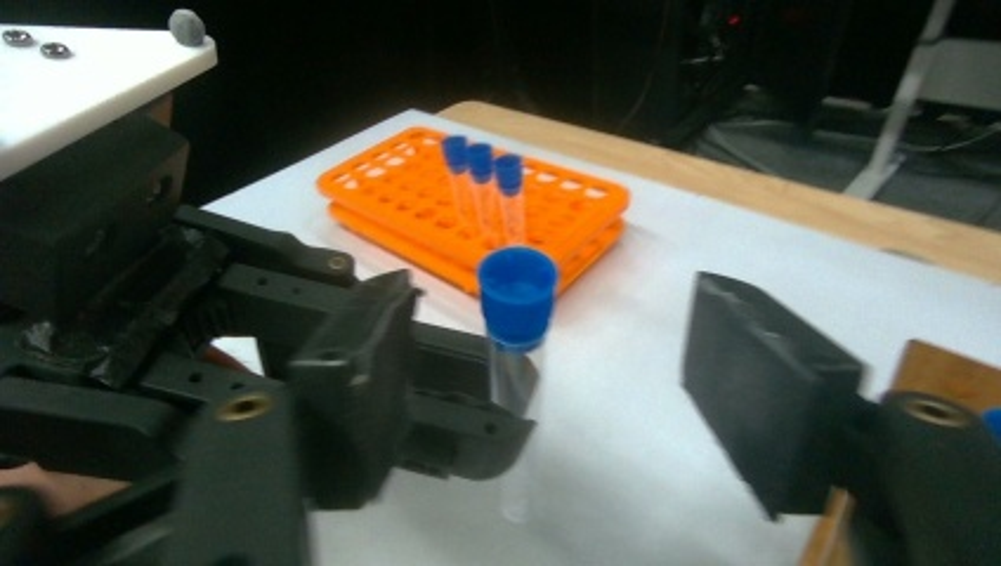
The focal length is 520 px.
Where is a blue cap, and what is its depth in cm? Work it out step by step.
Position in the image: (515, 272)
Edges: (517, 248), (517, 345)
Apparent span = 345 − 248 = 97 px
Physical span ≈ 2.0 cm
Depth = focal length × physical span / apparent span = 520 × 2.0 / 97 = 10.7 cm
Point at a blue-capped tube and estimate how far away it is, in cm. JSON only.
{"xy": [508, 163], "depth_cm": 28.4}
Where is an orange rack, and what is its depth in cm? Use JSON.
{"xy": [388, 189], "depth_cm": 41.5}
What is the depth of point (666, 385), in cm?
29.5
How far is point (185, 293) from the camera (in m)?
0.132
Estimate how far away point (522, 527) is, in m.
0.242
